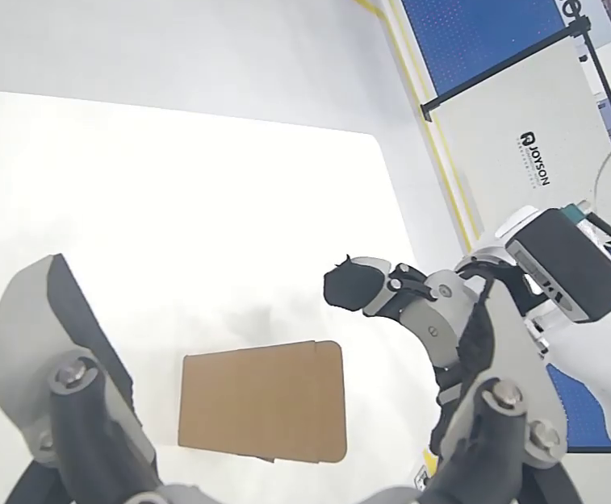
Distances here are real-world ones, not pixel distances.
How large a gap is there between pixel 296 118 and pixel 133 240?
1535 mm

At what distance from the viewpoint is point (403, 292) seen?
11.68 inches

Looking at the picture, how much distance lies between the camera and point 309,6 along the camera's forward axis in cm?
217.5

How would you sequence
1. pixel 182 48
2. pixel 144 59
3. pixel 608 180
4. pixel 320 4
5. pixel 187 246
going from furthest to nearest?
pixel 608 180, pixel 320 4, pixel 182 48, pixel 144 59, pixel 187 246

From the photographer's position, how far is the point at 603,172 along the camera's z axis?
256.8cm

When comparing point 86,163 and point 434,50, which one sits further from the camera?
point 434,50

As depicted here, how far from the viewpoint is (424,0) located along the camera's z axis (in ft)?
10.132

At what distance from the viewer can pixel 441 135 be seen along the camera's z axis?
10.499 feet

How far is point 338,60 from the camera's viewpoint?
226.6 cm

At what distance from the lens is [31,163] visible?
30.0 cm

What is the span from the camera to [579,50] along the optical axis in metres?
2.578

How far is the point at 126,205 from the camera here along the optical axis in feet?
1.166

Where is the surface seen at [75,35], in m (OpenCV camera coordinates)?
(-0.640, -0.606, 1.043)

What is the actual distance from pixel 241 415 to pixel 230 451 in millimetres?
30

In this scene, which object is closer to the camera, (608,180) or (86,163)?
(86,163)

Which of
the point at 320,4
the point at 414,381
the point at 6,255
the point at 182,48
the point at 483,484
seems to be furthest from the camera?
the point at 320,4

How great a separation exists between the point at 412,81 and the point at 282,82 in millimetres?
1839

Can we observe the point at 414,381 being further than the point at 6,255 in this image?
Yes

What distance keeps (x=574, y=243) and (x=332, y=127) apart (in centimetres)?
189.1

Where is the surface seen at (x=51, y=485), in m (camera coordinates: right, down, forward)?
(-0.052, 0.048, 0.073)

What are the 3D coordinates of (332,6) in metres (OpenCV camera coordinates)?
(0.172, -1.538, 2.433)

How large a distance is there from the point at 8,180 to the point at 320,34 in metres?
2.250

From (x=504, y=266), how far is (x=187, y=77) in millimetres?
1306
